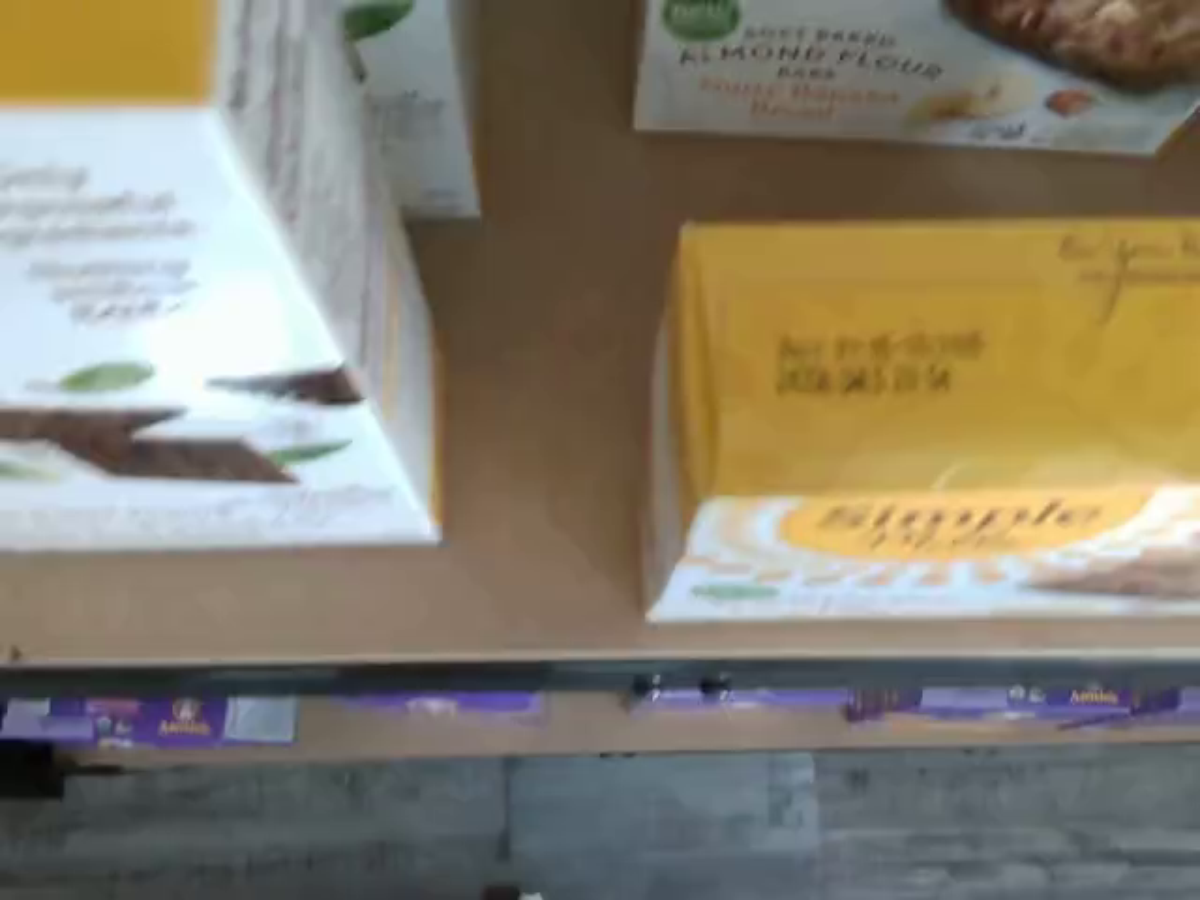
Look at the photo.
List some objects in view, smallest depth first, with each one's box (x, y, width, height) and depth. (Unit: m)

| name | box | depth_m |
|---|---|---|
| yellow and white box | [0, 0, 439, 549] | 0.157 |
| yellow and white box | [645, 219, 555, 402] | 0.166 |
| yellow and white box | [343, 0, 137, 218] | 0.251 |
| white snack bar box | [636, 0, 564, 156] | 0.295 |
| purple box | [0, 698, 296, 50] | 0.714 |
| purple box | [343, 692, 201, 26] | 0.740 |
| purple box | [634, 688, 217, 23] | 0.744 |
| purple box | [848, 686, 296, 42] | 0.773 |

